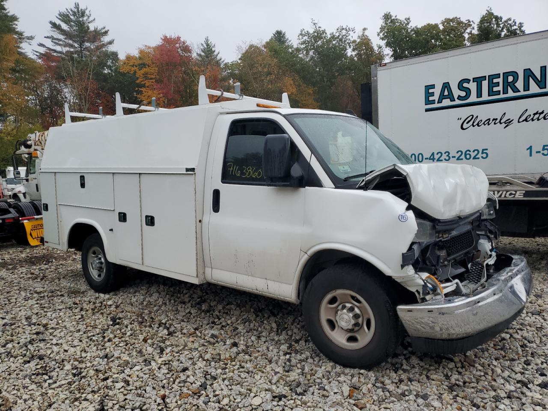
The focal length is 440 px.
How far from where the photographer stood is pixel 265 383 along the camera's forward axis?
3506 mm

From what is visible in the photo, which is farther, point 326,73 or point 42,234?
point 326,73

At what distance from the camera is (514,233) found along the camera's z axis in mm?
6527

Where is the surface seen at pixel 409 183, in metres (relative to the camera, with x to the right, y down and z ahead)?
(0.98, -0.16, 3.21)

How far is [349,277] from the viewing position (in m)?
3.45

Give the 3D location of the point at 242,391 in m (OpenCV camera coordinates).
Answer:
(-0.24, 1.43, 3.40)

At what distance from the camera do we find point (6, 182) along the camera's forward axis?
2031 cm

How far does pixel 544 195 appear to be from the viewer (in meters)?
5.92

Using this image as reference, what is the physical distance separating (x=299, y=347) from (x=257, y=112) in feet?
7.32

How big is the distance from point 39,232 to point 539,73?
32.3ft

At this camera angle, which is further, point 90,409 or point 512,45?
point 512,45

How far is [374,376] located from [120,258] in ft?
10.9

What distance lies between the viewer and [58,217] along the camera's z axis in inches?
244

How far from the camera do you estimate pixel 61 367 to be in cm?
386

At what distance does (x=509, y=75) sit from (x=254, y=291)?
5068 millimetres

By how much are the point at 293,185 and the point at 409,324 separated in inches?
55.3

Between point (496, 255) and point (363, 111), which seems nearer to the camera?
point (496, 255)

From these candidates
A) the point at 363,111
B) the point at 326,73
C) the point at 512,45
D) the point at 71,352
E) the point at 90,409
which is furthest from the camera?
the point at 326,73

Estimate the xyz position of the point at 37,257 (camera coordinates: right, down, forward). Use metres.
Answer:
(-4.69, 1.02, 8.75)

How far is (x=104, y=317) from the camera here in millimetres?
4984

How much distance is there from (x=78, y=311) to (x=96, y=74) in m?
37.5

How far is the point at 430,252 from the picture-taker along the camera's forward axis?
3.36 meters

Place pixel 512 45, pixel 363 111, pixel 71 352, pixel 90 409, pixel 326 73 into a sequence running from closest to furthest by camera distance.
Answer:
pixel 90 409, pixel 71 352, pixel 512 45, pixel 363 111, pixel 326 73
